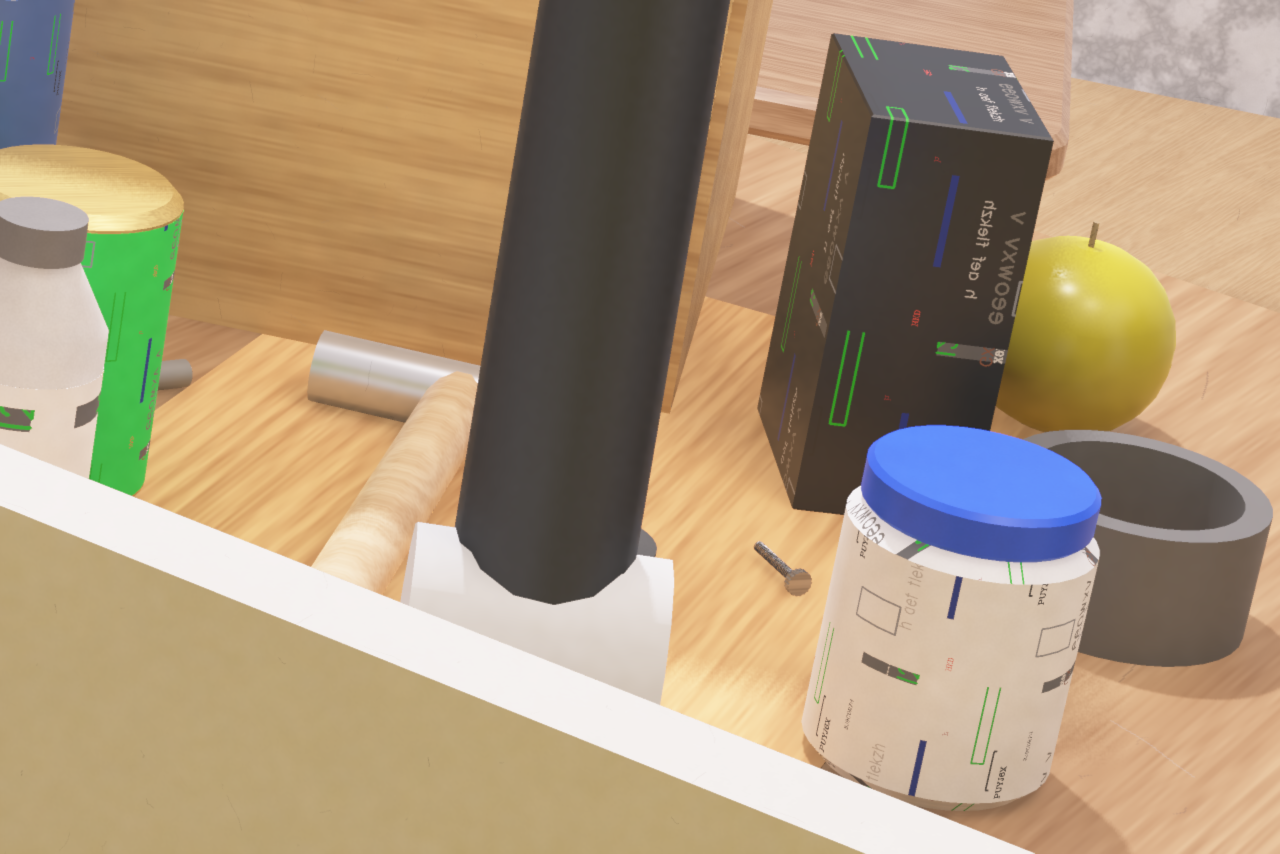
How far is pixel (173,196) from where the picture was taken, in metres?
around 1.50 m
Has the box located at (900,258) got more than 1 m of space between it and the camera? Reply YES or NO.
YES
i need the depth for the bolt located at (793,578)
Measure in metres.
around 1.55 m
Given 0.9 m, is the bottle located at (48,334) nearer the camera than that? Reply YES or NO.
NO
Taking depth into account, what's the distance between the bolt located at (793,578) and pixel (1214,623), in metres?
around 0.15 m
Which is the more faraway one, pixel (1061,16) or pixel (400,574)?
pixel (1061,16)
